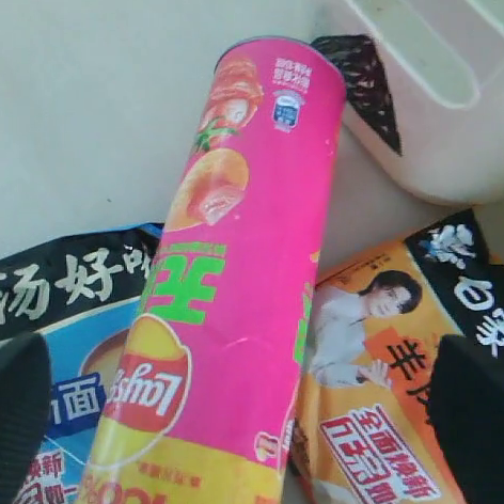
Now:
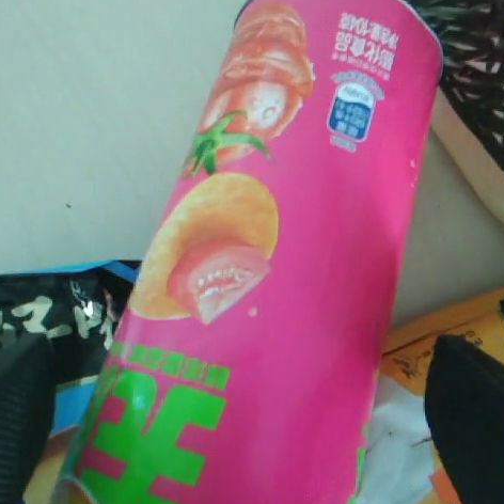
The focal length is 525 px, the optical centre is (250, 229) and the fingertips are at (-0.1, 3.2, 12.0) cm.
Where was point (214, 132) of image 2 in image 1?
[206, 130]
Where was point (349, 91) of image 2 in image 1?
[284, 100]
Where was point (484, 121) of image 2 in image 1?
[375, 119]
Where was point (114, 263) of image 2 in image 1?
[147, 224]
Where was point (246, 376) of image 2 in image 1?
[236, 247]
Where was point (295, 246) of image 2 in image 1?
[259, 178]
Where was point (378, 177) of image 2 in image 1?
[305, 144]
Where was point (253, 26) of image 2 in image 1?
[226, 69]
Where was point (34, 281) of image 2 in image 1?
[97, 237]
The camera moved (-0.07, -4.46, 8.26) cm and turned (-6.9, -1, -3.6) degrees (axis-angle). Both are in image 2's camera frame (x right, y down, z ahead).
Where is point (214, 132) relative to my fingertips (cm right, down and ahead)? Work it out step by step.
Same point in image 1: (206, 130)
Lens distortion: small
With the camera's turn undone = (206, 130) rotated by (6.9, 1, 3.6) degrees = (223, 60)
Shift in y = 60 - 132 = -72 px
Pixels from centre = 60 - 229 = -169 px
Depth = (focal length · move down - pixels from centre · move ahead) / shift = (525 · (-4.46) - (-169) · 8.26) / (-72) = (-2341.5 - (-1395.94)) / (-72) = -945.56 / (-72) = 13.1 cm
Right of the camera = (x - centre x) · depth / focal length = (214 - 250) · 13.1 / 525 = -0.9 cm
Down from the camera = (y - centre y) · depth / focal length = (132 - 229) · 13.1 / 525 = -2.4 cm
Offset = (right, down, depth) - fingertips = (-0.9, -2.4, 13.1) - (-0.1, 3.2, 12.0) = (-0.8, -5.6, 1.1) cm
Between the fingers? no
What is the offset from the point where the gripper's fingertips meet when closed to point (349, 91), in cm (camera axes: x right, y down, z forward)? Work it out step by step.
Same point in image 1: (284, 100)
Lens distortion: small
With the camera's turn undone = (284, 100) rotated by (6.9, 1, 3.6) degrees = (305, 33)
Shift in y = 33 - 91 = -58 px
Pixels from centre = 33 - 229 = -196 px
Depth = (focal length · move down - pixels from centre · move ahead) / shift = (525 · (-4.46) - (-196) · 8.26) / (-58) = (-2341.5 - (-1618.96)) / (-58) = -722.54 / (-58) = 12.5 cm
Right of the camera = (x - centre x) · depth / focal length = (349 - 250) · 12.5 / 525 = 2.4 cm
Down from the camera = (y - centre y) · depth / focal length = (91 - 229) · 12.5 / 525 = -3.3 cm
Offset = (right, down, depth) - fingertips = (2.4, -3.3, 12.5) - (-0.1, 3.2, 12.0) = (2.5, -6.5, 0.5) cm
Between the fingers? no
